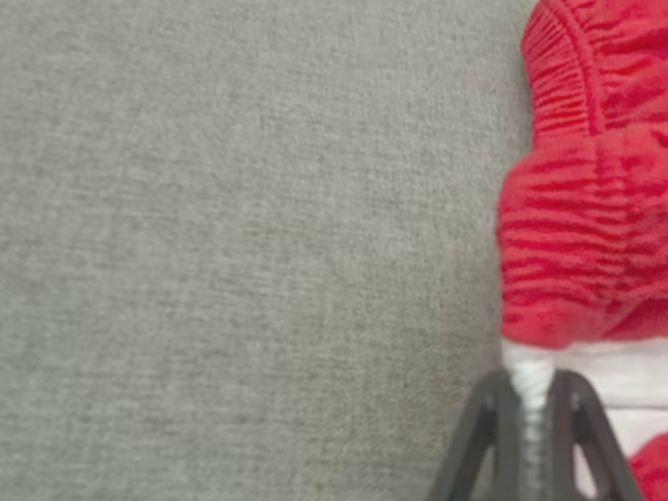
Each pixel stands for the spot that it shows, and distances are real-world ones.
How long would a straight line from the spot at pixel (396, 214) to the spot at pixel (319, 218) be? Estimated: 1.6 cm.
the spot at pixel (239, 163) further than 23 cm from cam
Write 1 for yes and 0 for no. 0
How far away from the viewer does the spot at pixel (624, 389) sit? Close to 11.9 cm.
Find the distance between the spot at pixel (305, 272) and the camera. 16.1 cm from the camera.
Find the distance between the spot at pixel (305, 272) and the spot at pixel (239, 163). Approximately 3.5 cm.
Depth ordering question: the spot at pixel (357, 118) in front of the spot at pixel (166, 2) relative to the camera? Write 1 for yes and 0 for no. 1
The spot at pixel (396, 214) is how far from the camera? Its depth is about 17.6 cm.
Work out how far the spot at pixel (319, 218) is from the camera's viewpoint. I'd say 17.3 cm.
